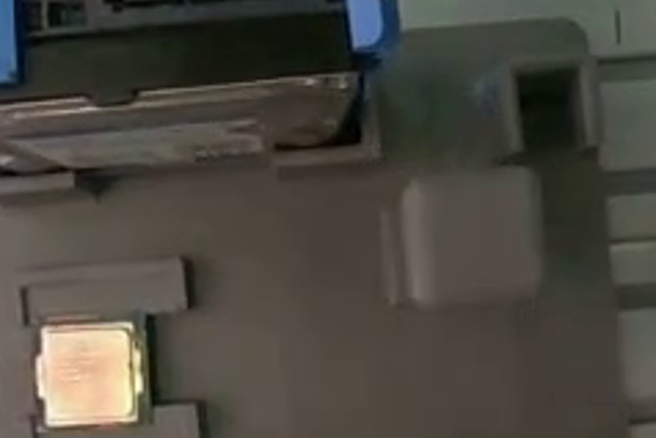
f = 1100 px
For a two-finger grasp, how wide is the processor chip, in cm? Answer: 3.5
